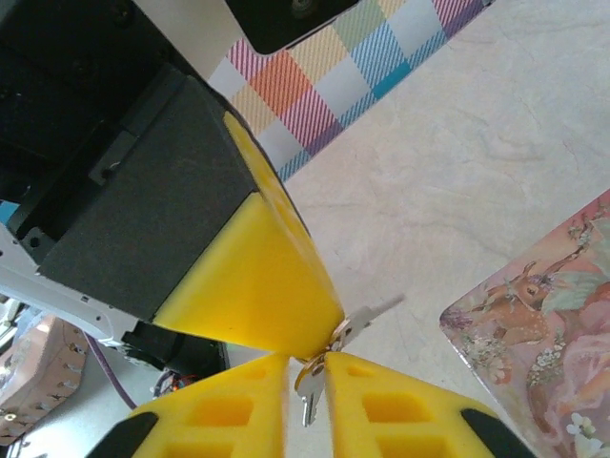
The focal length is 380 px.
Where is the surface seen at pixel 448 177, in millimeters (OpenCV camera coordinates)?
(189, -67, 478)

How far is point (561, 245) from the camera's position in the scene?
267 mm

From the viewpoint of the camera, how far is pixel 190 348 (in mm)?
508

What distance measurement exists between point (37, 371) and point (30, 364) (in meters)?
0.05

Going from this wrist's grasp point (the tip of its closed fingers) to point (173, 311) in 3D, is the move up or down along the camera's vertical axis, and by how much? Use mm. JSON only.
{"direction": "up", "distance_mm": 18}

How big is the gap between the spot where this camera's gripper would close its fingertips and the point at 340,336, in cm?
1.2

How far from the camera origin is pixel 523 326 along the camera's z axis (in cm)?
25.4

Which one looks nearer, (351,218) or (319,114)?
(351,218)

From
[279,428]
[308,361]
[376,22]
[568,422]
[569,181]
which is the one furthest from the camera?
[376,22]

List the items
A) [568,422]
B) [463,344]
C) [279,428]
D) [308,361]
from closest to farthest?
1. [279,428]
2. [308,361]
3. [568,422]
4. [463,344]

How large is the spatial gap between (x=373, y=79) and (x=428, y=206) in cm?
37.0

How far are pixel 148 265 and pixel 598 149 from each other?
1.516ft

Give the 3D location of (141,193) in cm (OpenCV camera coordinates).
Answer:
(-3.5, -0.8, 8.3)

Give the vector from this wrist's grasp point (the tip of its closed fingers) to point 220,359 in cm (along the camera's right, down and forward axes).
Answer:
(-11.5, 14.8, 43.9)

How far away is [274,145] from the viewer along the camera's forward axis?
29.27 inches

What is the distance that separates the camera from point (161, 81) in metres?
0.10

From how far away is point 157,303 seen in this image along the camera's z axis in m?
0.08

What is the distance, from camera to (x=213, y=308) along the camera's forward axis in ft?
0.26

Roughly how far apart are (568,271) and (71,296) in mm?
456

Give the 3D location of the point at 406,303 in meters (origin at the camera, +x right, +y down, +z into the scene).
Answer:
(0.117, 0.081, 0.414)

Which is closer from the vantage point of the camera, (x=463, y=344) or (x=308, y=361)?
(x=308, y=361)

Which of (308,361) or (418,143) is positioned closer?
(308,361)

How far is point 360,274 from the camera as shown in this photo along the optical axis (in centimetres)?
47.7

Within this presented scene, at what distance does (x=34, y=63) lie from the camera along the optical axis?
7.6 centimetres

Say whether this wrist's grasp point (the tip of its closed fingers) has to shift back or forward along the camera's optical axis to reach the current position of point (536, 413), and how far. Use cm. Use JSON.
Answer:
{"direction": "forward", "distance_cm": 13.1}

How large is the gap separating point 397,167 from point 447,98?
13.7 cm
